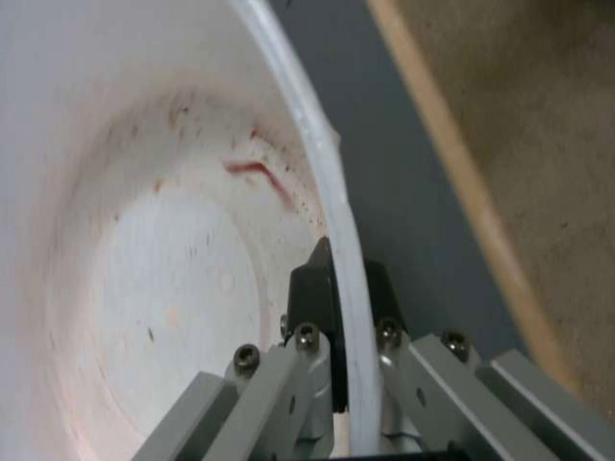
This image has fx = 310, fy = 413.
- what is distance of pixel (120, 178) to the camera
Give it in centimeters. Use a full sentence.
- Measured from the camera, pixel (120, 178) is 20.1 cm away.
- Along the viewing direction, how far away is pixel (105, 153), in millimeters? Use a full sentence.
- In camera coordinates, pixel (105, 153) has a depth of 198 mm.
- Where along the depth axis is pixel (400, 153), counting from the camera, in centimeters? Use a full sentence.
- Along the camera's viewing axis, pixel (400, 153) is 19.2 cm out.
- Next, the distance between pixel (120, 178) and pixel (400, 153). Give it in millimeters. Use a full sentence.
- In the real scene, pixel (120, 178) and pixel (400, 153) are separated by 178 mm, point to point.
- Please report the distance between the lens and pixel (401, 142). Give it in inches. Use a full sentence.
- The estimated depth of pixel (401, 142) from the camera is 7.5 in.
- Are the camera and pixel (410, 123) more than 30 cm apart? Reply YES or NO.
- NO.
